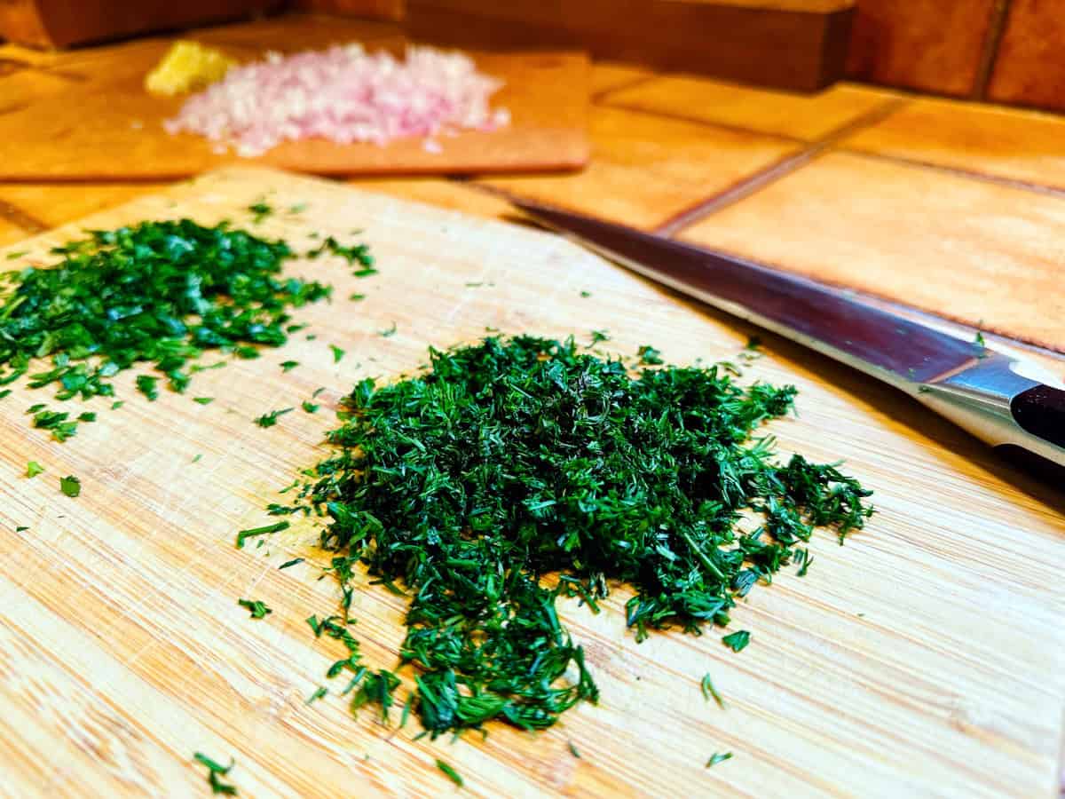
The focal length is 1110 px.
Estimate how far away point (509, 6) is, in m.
0.503
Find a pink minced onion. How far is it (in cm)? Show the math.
Position in the image: (343, 99)
Opposite edges: (164, 124), (500, 86)
Apparent span = √((500 − 164)² + (124 − 86)²) = 338 px
True span ≈ 12.8 cm
Depth = focal length × true span / apparent span = 1110 × 12.8 / 338 = 42.0 cm
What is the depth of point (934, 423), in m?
0.271
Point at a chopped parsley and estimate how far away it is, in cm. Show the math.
Position in the image: (550, 506)
Opposite edges: (334, 557), (836, 468)
Apparent span = √((836 − 334)² + (557 − 468)²) = 510 px
True span ≈ 11.5 cm
Depth = focal length × true span / apparent span = 1110 × 11.5 / 510 = 25.0 cm
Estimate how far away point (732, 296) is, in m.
0.302
